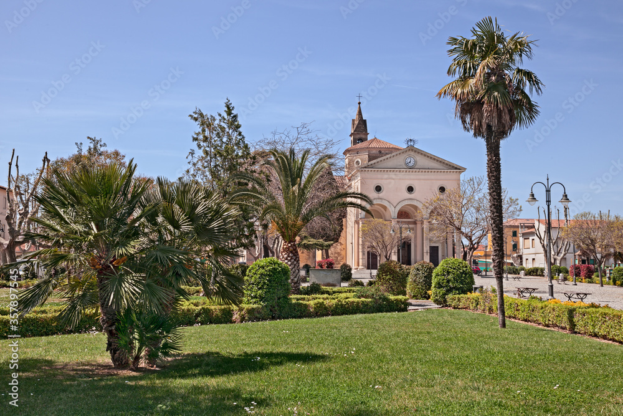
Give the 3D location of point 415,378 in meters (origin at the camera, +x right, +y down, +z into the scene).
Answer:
(1.48, 2.42, 7.01)

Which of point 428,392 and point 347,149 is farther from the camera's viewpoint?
point 347,149

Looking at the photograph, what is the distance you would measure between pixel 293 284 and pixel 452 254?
125 ft

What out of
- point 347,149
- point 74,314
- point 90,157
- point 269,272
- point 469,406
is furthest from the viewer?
point 347,149

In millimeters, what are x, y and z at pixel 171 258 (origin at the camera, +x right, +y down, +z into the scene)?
(-2059, 743, 7281)

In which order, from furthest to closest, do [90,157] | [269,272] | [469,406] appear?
[90,157]
[269,272]
[469,406]

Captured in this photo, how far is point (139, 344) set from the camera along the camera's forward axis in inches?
304

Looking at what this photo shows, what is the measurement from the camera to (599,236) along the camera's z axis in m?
43.3

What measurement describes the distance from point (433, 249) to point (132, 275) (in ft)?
162

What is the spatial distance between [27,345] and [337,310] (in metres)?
8.88

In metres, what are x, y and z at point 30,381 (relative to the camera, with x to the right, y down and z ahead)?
(-3.96, 2.44, 6.98)

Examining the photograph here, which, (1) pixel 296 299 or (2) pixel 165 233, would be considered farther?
(1) pixel 296 299

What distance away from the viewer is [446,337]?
10617 mm

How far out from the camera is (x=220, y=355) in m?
8.90

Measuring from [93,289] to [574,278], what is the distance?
128ft

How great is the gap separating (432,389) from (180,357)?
14.8 feet

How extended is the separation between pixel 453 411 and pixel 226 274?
14.8 ft

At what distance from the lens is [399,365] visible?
7.88 meters

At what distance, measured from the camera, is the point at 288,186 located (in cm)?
1852

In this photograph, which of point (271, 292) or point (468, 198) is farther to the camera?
point (468, 198)

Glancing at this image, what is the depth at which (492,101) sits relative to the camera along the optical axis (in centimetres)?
1220

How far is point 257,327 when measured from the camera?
1260 centimetres

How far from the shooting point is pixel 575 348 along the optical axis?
31.1 ft
